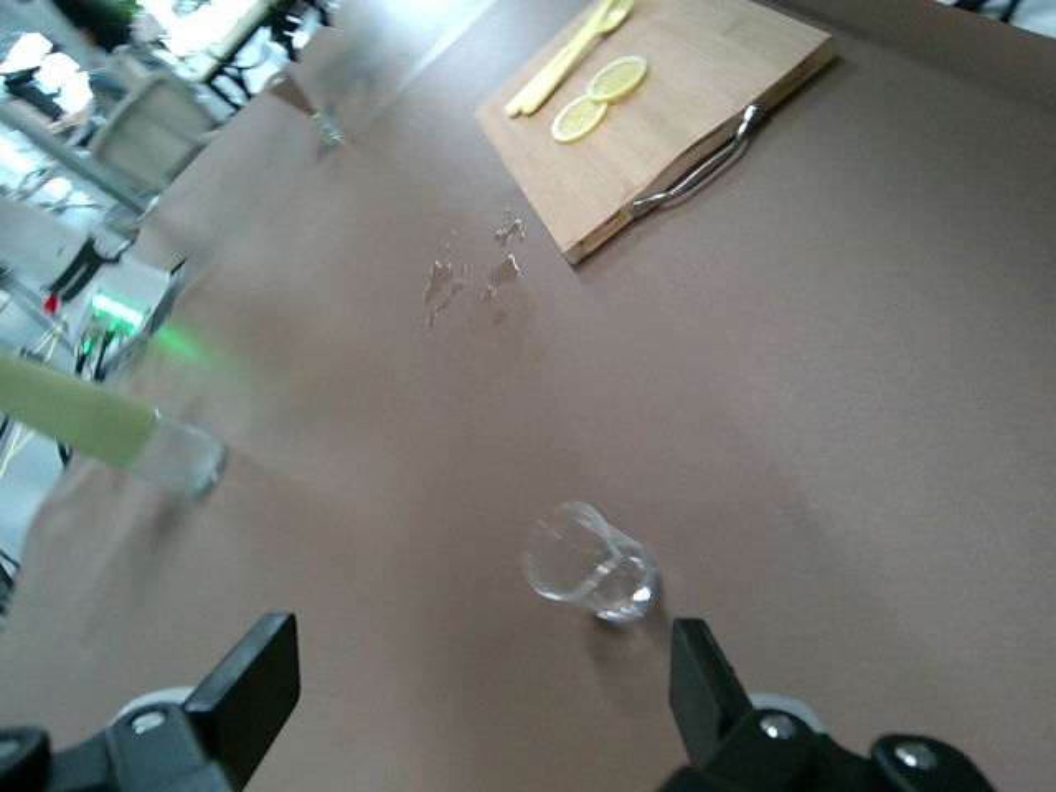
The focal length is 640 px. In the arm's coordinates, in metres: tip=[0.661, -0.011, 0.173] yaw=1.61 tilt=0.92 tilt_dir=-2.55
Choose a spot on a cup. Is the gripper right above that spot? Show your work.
Cup: at (621, 573)
Spot straight below the gripper: (738, 723)
Gap right in the picture ≈ -0.045 m
Gap up in the picture ≈ 0.077 m
Picture right, in the arm's axes = (cos(yaw), sin(yaw)) = (cos(1.61), sin(1.61)) = (-0.039, 0.999)
Picture up, in the arm's axes = (-sin(yaw), cos(yaw)) = (-0.999, -0.039)
Move = gap right × picture right + gap up × picture up = -0.045 × (-0.039, 0.999) + 0.077 × (-0.999, -0.039) = (-0.075, -0.048) m
Target = tip + move = (0.661, -0.011) + (-0.075, -0.048) = (0.586, -0.059) m
Distance to move = √((-0.075)² + (-0.048)²) = 0.089 m
Lined up (within 0.02 m)? 0.089 ≥ 0.02, so no
